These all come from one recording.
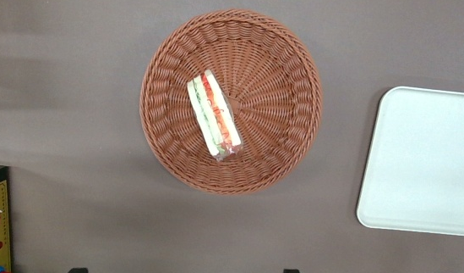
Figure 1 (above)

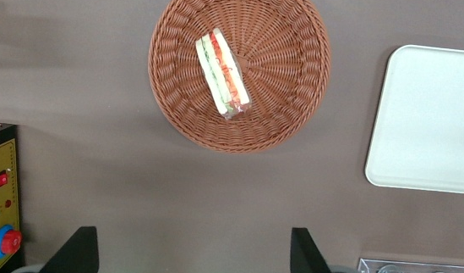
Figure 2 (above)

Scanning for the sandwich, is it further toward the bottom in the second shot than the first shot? no
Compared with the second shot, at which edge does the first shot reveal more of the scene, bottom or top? top
